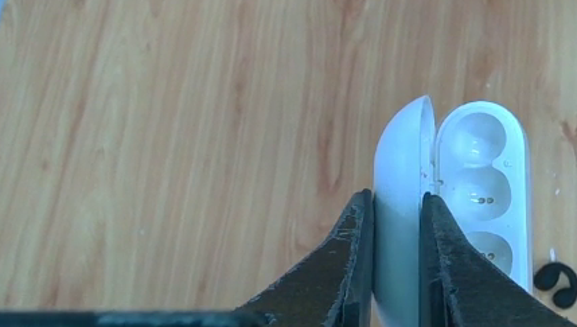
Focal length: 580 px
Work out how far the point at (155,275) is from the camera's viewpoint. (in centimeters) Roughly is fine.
44
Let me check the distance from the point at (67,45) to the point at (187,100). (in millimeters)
138
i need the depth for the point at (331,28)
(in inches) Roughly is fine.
17
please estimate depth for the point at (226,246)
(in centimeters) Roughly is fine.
42
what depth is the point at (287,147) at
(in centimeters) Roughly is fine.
42
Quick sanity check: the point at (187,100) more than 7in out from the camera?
yes
